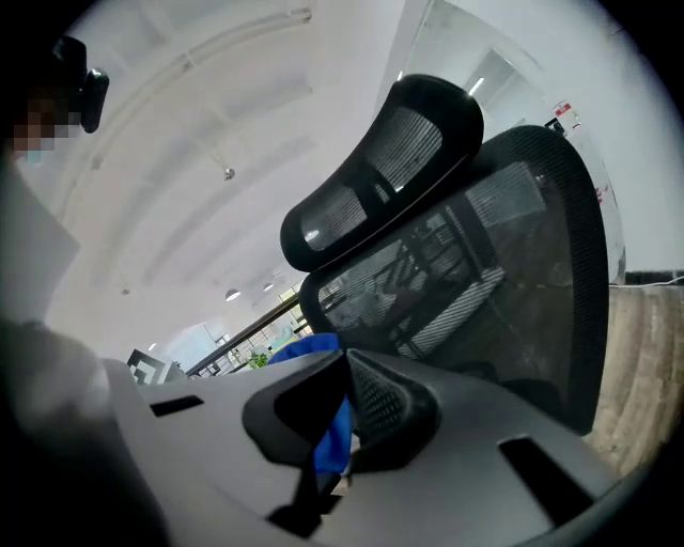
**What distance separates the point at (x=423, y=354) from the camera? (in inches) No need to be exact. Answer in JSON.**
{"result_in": 9}

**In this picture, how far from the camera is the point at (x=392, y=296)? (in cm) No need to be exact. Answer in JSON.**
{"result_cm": 24}

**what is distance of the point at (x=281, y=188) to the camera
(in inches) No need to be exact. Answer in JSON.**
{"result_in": 142}

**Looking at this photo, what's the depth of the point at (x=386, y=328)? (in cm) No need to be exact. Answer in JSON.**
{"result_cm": 26}

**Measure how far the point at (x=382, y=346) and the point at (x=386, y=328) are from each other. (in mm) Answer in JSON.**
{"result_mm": 39}

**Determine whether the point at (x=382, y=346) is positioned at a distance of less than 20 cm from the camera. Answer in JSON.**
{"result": false}

